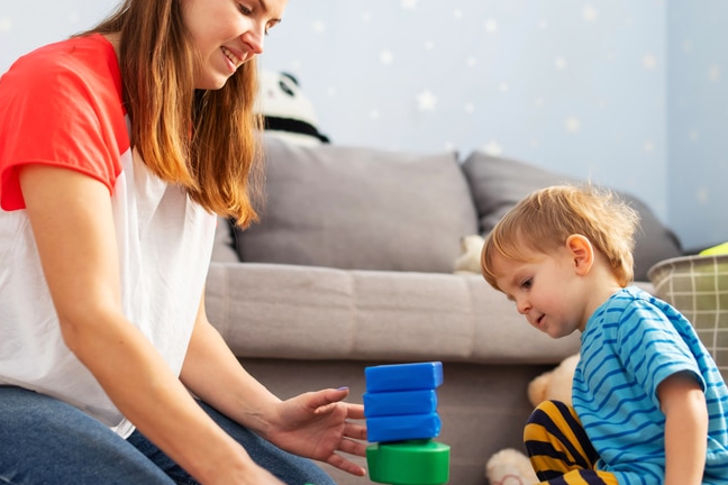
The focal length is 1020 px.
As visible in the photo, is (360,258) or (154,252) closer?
(154,252)

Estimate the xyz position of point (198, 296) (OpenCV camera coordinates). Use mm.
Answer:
(-217, 72, 1337)

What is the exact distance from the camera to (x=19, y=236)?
45.4 inches

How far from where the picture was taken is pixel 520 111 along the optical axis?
3096 millimetres

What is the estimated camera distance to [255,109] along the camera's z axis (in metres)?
1.45

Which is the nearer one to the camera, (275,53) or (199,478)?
(199,478)

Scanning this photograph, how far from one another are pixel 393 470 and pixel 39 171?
0.48 m

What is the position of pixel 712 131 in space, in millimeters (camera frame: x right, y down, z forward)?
(1047, -332, 3058)

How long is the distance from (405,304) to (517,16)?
1.49 metres

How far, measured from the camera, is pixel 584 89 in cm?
317

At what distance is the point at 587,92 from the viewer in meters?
3.17

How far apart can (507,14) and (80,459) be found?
2350mm

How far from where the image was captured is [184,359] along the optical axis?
1387mm

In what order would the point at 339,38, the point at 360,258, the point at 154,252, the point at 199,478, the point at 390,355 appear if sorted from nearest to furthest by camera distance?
the point at 199,478
the point at 154,252
the point at 390,355
the point at 360,258
the point at 339,38

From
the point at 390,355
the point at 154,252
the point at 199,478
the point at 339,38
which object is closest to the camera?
the point at 199,478

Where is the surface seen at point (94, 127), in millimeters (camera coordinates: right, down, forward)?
(-284, -122, 1080)

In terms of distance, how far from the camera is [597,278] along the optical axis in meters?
1.33

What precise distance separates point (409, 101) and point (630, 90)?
0.76 m

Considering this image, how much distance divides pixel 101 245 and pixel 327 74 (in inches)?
76.0

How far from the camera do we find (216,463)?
36.0 inches

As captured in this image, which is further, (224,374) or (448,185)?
(448,185)

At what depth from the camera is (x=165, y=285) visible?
1247 mm

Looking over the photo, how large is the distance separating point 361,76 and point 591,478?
1.89m
